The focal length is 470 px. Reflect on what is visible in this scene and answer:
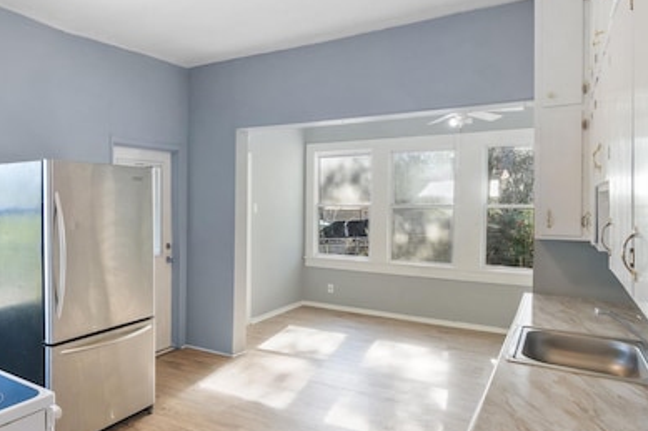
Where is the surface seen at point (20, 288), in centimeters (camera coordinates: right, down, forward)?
(-170, 41, 244)

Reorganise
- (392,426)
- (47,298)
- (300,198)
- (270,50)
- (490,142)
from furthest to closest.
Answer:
1. (300,198)
2. (490,142)
3. (270,50)
4. (392,426)
5. (47,298)

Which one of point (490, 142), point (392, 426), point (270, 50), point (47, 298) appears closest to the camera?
point (47, 298)

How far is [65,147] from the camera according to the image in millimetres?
3112

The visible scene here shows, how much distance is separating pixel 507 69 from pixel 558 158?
0.75 meters

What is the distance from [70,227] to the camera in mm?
2441

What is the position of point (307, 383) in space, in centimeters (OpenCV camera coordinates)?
(-15, 131, 373)

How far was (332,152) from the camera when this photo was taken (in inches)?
248

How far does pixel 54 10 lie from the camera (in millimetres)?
2840

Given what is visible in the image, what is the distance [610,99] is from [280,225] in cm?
465

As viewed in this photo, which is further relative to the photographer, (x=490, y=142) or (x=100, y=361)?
(x=490, y=142)

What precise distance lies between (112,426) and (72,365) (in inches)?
24.2

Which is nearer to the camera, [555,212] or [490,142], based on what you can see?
[555,212]

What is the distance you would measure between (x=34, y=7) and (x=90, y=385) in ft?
7.86

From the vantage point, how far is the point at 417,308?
19.2 ft

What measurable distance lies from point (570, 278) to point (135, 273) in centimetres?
263

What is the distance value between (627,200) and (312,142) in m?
5.27

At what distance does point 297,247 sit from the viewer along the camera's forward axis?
6.38 m

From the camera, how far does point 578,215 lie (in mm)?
2710

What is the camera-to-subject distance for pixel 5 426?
4.54ft

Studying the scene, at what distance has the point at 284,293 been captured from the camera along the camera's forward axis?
20.0 ft

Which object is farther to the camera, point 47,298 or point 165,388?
point 165,388

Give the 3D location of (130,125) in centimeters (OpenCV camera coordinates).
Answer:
(-160, -74, 365)
